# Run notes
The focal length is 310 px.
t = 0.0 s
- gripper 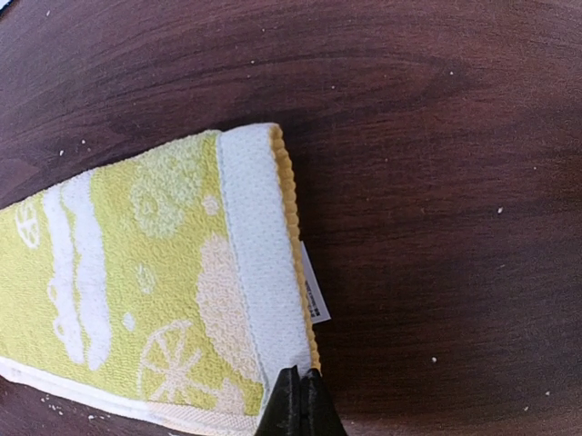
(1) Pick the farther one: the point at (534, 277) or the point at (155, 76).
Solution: point at (155, 76)
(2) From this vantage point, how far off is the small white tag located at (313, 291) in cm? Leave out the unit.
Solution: 10.8
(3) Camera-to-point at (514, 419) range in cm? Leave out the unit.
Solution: 8.8
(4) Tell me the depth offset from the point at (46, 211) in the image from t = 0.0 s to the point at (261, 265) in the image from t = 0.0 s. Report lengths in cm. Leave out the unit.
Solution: -2.9
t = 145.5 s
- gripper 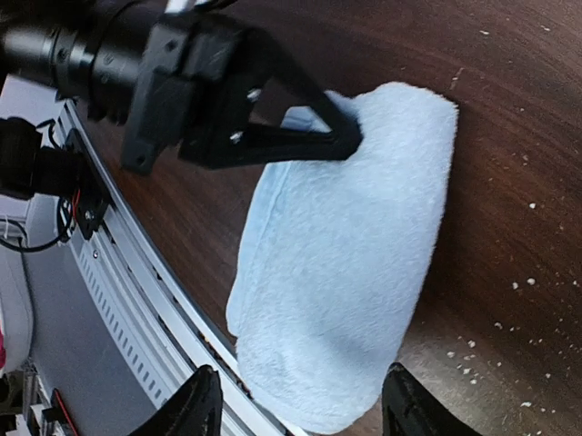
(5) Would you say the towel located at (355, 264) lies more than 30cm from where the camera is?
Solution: no
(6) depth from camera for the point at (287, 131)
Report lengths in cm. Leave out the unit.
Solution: 15.4
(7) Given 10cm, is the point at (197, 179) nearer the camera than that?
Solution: no
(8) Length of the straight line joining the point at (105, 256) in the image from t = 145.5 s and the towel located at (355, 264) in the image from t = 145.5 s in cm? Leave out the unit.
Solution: 29.2
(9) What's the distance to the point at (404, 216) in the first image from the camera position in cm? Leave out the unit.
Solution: 10.3
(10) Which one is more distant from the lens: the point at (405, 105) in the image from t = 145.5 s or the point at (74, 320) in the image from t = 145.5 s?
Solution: point at (74, 320) in the image from t = 145.5 s
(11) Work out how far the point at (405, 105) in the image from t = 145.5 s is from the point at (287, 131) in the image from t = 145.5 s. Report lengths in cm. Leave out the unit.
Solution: 6.1
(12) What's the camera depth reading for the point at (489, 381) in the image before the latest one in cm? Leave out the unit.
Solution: 9.3
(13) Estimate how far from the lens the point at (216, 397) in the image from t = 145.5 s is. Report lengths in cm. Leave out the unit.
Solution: 9.0
